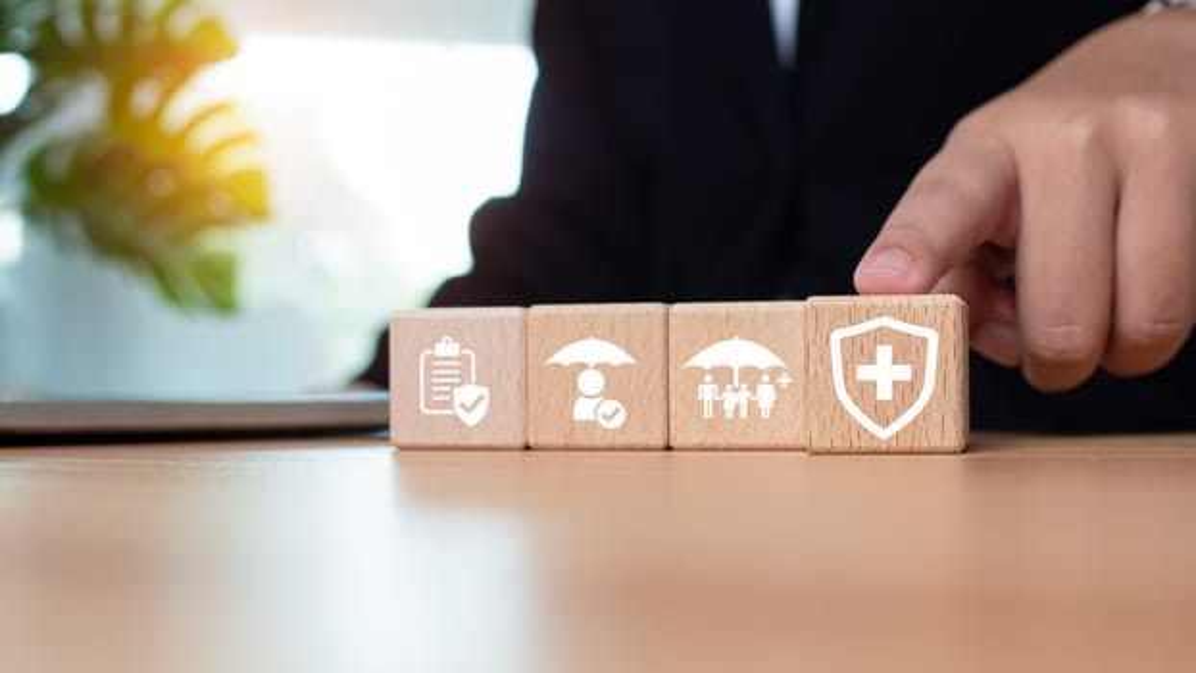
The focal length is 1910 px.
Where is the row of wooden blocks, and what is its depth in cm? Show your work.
Pixel: (685, 377)
Endpoints: (391, 383), (962, 372)
Apparent size = sqrt((962 - 391)^2 + (383 - 372)^2) = 571 px
Actual size ≈ 11.5 cm
Depth = focal length * actual size / apparent size = 1910 * 11.5 / 571 = 38.5 cm
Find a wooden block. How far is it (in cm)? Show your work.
Pixel: (887, 373)
Endpoints: (808, 364), (966, 383)
Apparent size = sqrt((966 - 808)^2 + (383 - 364)^2) = 159 px
Actual size ≈ 3.0 cm
Depth = focal length * actual size / apparent size = 1910 * 3.0 / 159 = 36.0 cm
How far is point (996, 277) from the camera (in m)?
0.472
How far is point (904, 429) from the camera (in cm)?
36.4
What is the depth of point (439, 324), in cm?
39.8
